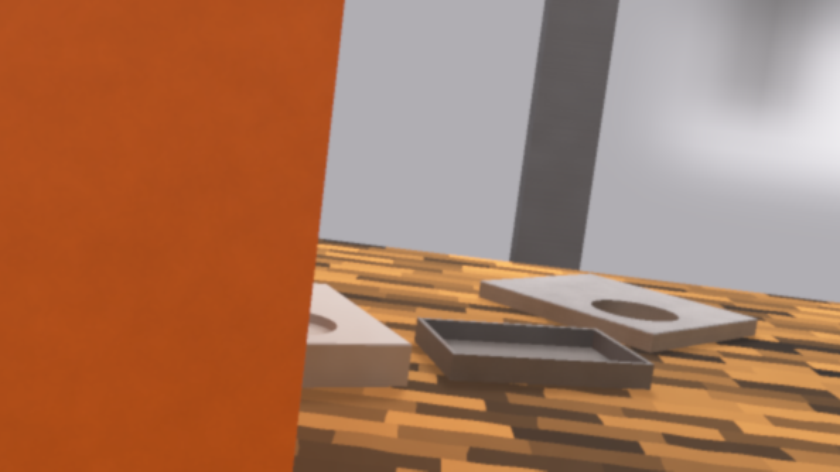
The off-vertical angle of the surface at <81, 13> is 0 deg.
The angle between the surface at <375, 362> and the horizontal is 90 deg.
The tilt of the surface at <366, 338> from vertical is 88 deg.
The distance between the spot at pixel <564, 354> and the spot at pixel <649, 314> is 0.107 m.
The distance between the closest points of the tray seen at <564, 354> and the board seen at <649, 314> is 0.026 m.
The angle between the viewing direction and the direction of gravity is 82 deg.
